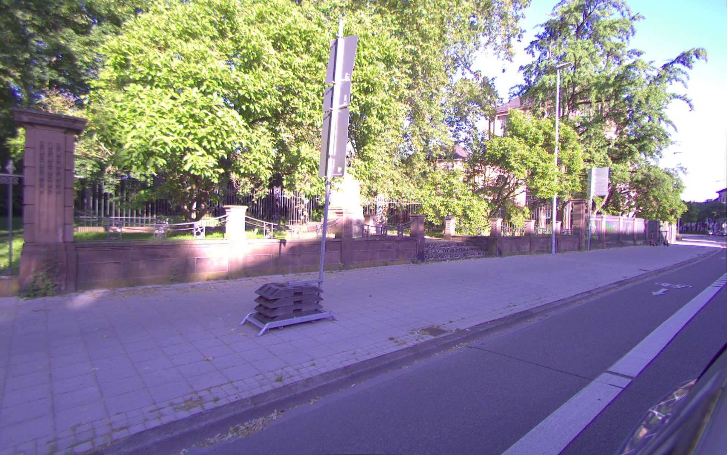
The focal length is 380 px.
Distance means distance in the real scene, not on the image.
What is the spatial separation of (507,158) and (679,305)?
37.9 feet

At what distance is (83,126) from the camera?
6267mm

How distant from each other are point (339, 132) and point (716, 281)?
466 inches

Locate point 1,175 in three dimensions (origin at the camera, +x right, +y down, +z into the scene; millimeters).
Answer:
(-5329, -685, 5612)

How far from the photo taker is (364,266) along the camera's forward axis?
33.7ft

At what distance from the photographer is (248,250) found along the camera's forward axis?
26.6 ft

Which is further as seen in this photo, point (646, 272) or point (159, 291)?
point (646, 272)

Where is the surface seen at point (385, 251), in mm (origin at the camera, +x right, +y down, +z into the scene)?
(773, 783, 10830)

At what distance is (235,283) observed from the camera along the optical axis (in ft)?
23.7

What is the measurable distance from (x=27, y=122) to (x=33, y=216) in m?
1.35

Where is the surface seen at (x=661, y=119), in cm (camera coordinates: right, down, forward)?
(2139, -705, 2653)

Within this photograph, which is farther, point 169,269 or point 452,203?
point 452,203

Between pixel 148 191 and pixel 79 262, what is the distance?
3.96 meters

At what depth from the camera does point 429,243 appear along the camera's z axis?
13.8 meters

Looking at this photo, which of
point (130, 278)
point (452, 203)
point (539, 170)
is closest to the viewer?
point (130, 278)

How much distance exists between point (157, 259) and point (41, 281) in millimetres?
1658

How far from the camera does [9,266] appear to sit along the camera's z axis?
6119 mm

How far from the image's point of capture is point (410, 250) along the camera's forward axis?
11545 mm

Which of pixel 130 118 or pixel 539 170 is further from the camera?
pixel 539 170

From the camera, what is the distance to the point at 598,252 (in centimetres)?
1892

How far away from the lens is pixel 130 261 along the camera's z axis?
665cm

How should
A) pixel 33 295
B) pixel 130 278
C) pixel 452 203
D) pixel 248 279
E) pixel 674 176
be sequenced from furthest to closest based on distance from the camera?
pixel 674 176 → pixel 452 203 → pixel 248 279 → pixel 130 278 → pixel 33 295

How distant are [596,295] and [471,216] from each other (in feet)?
34.0
